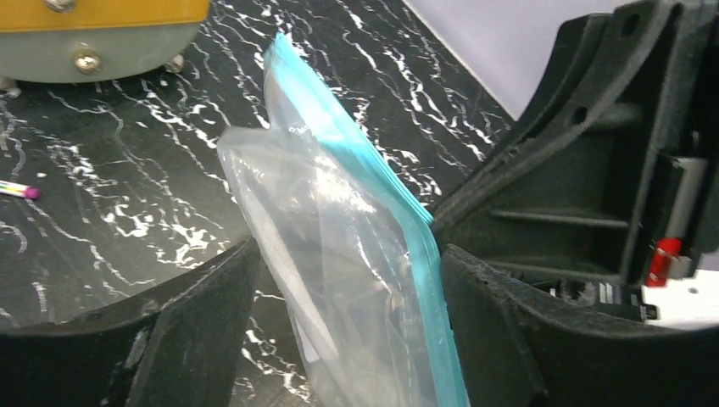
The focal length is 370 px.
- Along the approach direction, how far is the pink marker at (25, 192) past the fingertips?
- Roughly 13.8 centimeters.
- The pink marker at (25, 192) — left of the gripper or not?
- Yes.
